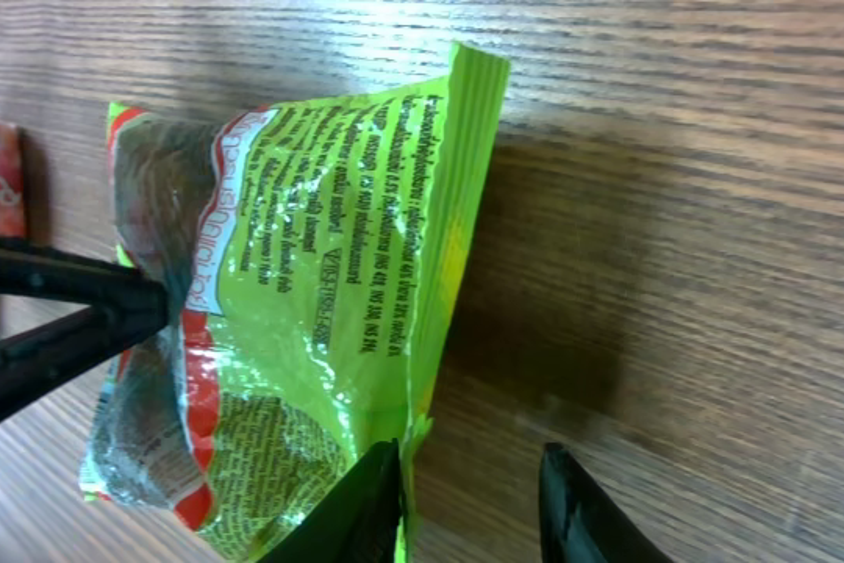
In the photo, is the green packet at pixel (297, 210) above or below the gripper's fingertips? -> above
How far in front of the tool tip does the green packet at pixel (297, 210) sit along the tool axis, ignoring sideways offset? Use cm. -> 2.1
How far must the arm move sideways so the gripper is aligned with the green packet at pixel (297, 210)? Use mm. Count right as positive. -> -32
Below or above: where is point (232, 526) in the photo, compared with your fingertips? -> below
